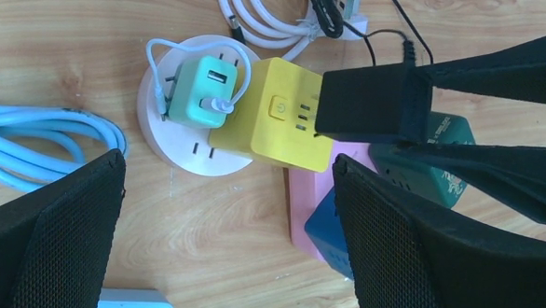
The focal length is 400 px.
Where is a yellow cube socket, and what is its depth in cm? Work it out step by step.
Location: (268, 133)
Opposite edges: (266, 160), (294, 64)
Size in the image = sqrt((294 - 266)^2 + (160 - 64)^2) = 100 px
Real size ≈ 6.0 cm
Distance = focal length * real size / size in the image = 400 * 6.0 / 100 = 24.0 cm
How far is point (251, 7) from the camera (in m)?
0.33
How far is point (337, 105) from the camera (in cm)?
20.3
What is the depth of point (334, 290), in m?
0.36
